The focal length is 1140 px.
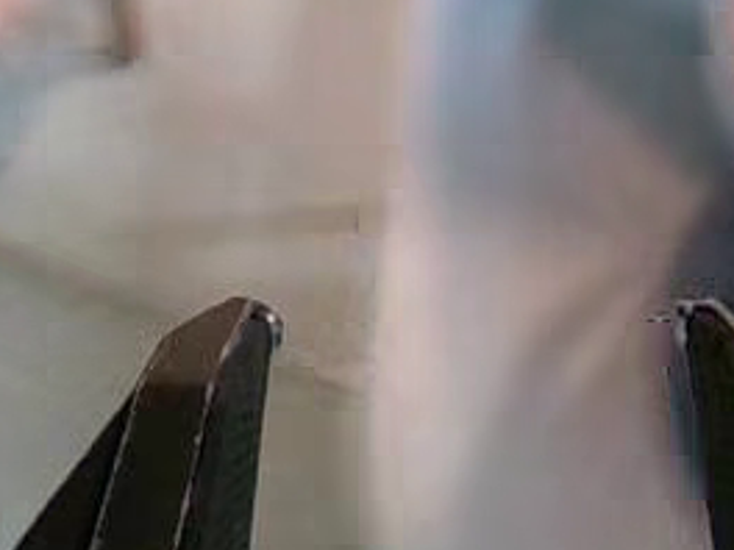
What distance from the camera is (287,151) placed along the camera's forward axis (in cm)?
84.3

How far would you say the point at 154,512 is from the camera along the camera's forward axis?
0.08 meters

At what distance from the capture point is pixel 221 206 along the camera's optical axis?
82.6 cm

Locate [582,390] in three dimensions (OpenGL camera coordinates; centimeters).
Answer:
(6.2, -3.3, -32.7)

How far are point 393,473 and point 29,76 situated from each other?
2.045 ft

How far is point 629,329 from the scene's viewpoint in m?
0.34

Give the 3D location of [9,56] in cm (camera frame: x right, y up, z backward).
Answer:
(-27.3, 16.8, -86.0)

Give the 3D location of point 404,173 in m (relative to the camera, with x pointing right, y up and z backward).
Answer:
(0.012, 0.034, -0.371)

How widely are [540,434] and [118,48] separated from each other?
0.64m

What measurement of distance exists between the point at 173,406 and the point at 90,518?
11mm

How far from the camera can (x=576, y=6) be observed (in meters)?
0.39

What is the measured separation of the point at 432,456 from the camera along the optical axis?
32.0cm

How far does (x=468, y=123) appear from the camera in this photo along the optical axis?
14.63 inches

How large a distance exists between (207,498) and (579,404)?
0.25 metres

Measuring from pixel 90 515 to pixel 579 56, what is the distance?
33.0cm

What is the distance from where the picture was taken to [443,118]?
373 millimetres

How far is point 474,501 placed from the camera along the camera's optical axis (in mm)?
312
